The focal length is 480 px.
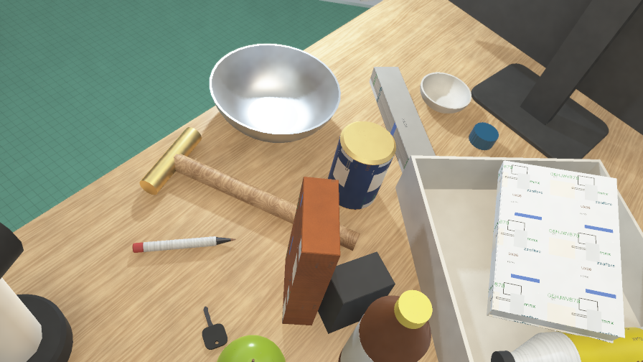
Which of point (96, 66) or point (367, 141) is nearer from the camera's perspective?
point (367, 141)

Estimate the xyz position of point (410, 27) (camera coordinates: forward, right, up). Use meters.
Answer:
(0.973, 0.181, 0.312)

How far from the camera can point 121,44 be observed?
1825mm

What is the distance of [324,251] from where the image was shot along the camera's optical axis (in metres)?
0.427

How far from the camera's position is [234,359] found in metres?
0.466

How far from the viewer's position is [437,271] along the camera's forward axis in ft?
1.870

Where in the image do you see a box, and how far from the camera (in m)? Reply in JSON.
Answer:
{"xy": [311, 250], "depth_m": 0.426}

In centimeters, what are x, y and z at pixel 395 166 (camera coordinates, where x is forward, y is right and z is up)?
(74.0, 11.5, 2.3)

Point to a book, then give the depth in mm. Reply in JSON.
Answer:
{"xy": [557, 251], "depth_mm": 571}

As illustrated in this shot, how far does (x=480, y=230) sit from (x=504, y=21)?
392mm

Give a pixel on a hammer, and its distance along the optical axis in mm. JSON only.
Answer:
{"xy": [222, 182], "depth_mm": 640}

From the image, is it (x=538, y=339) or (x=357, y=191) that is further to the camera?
(x=357, y=191)

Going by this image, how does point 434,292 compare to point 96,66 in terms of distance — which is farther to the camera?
point 96,66

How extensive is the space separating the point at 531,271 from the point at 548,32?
1.436 ft

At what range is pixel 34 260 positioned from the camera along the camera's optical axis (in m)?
0.559

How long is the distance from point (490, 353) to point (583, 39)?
489 mm

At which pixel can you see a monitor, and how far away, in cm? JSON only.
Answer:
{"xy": [572, 60], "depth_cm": 75.5}

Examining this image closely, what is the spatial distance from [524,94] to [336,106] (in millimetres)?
402

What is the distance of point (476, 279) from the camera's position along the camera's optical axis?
63.9 cm

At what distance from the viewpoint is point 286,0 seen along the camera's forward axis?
2.182 metres

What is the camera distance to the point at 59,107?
1594mm
